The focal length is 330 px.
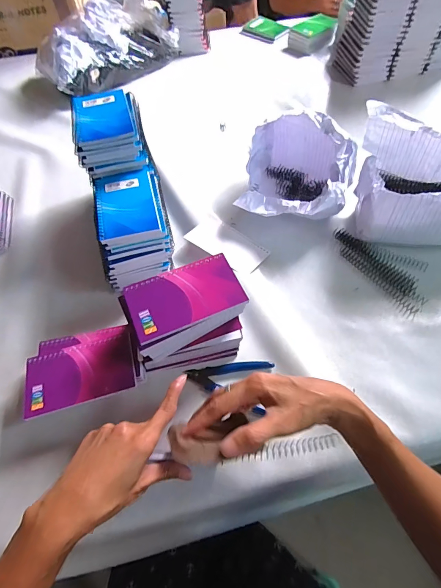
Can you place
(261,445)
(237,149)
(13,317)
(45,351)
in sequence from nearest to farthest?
(261,445), (45,351), (13,317), (237,149)

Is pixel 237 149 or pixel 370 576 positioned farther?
pixel 370 576

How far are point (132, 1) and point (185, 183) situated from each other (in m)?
0.65

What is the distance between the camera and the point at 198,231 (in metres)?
0.57

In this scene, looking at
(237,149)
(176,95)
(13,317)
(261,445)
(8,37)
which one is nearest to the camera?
(261,445)

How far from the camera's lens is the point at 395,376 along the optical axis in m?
0.43

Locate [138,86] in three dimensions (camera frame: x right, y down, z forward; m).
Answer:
(-0.219, -0.558, 0.904)

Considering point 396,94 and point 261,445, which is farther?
point 396,94

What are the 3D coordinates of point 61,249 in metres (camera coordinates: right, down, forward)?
(-0.284, -0.080, 0.602)

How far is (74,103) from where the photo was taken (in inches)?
21.07

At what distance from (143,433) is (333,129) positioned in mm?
532

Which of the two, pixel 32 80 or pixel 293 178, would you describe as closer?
pixel 293 178

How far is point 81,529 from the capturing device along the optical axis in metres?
0.26

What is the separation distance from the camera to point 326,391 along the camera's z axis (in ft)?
1.00

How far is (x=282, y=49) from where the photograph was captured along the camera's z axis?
1.00m

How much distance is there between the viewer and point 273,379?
30.9 cm

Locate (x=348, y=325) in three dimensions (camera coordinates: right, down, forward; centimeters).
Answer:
(18.9, 4.7, 48.1)

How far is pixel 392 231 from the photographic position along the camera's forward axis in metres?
0.51

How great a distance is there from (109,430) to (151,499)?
0.16 meters

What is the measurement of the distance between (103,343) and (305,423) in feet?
0.91

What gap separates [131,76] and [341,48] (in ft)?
1.86

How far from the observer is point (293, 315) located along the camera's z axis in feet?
1.61

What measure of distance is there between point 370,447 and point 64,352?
1.205 ft
